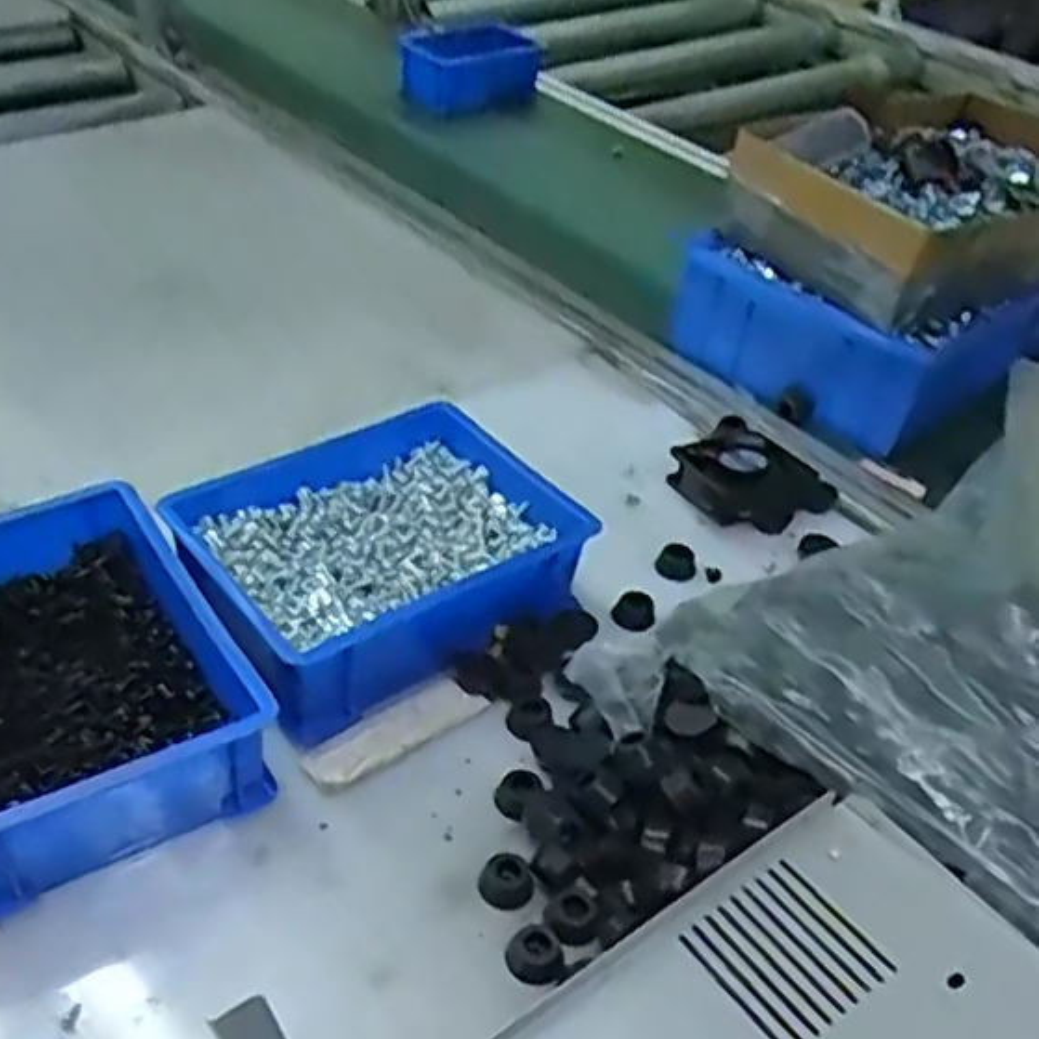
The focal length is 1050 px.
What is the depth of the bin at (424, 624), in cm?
58.0
